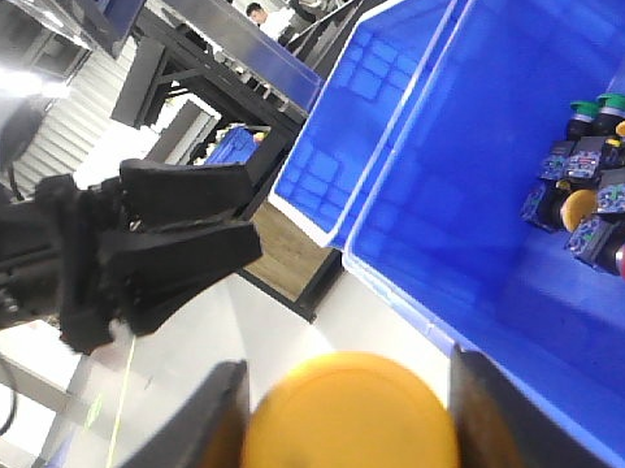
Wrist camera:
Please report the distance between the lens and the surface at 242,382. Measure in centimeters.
Around 10.5 centimeters

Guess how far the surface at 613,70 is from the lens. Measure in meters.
Around 0.587 meters

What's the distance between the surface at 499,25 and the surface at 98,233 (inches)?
Around 16.5 inches

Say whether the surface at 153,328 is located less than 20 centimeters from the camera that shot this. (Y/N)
N

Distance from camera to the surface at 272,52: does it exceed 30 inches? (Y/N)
Y

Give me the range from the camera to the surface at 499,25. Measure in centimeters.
Around 56.9 centimeters

